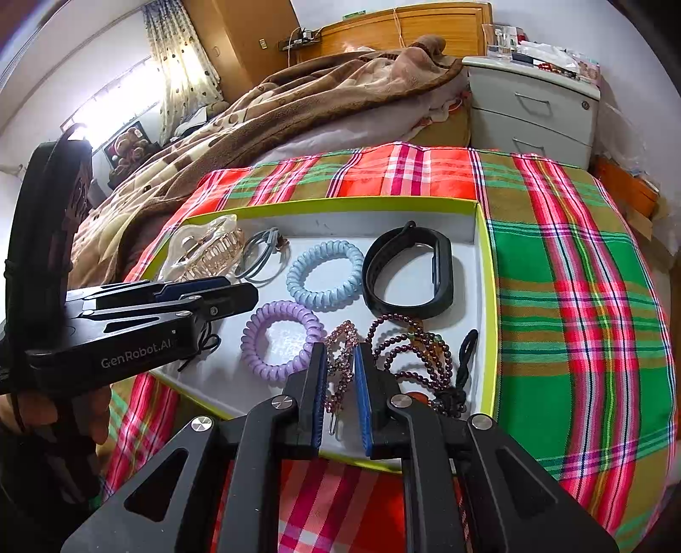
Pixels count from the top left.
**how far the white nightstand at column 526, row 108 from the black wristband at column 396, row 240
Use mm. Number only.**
696

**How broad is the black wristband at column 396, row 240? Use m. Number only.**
0.052

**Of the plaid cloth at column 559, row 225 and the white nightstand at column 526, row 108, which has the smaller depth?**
plaid cloth

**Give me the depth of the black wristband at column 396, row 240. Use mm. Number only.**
162

